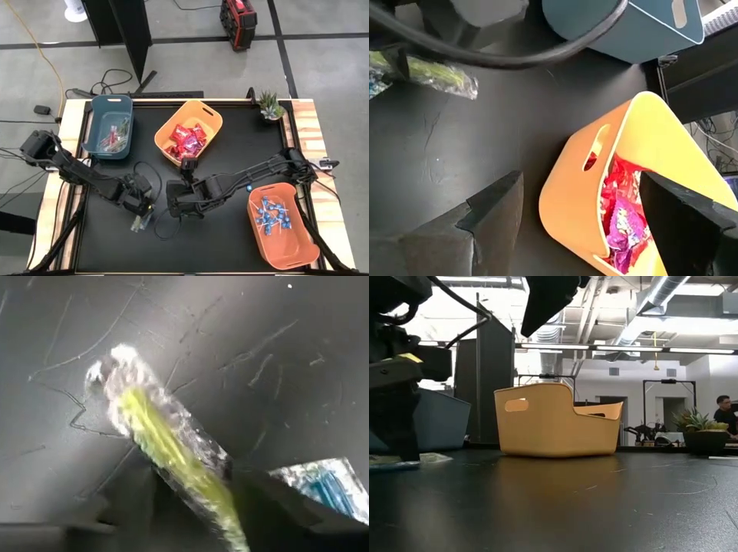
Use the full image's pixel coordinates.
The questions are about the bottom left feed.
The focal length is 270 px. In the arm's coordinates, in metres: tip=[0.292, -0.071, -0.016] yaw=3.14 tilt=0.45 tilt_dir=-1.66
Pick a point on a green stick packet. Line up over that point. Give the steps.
Green stick packet: at (172, 454)
Going straight down, the gripper lands at: (191, 473)
Gap right in the image: about -0.009 m
Gap up in the image: about 0.008 m
Image right, in the arm's axes = (cos(yaw), sin(yaw)) = (cos(3.14), sin(3.14)) = (-1.000, 0.002)
Image up, in the arm's axes = (-sin(yaw), cos(yaw)) = (-0.002, -1.000)
Move = gap right * image right + gap up * image up = -0.009 * (-1.000, 0.002) + 0.008 * (-0.002, -1.000) = (0.009, -0.008) m
Goal = tip + move = (0.292, -0.071) + (0.009, -0.008) = (0.301, -0.079) m
Length of the move = sqrt(0.009^2 + (-0.008)^2) = 0.012 m
Lined up before moving (within 0.02 m)? 0.012 < 0.02, so yes
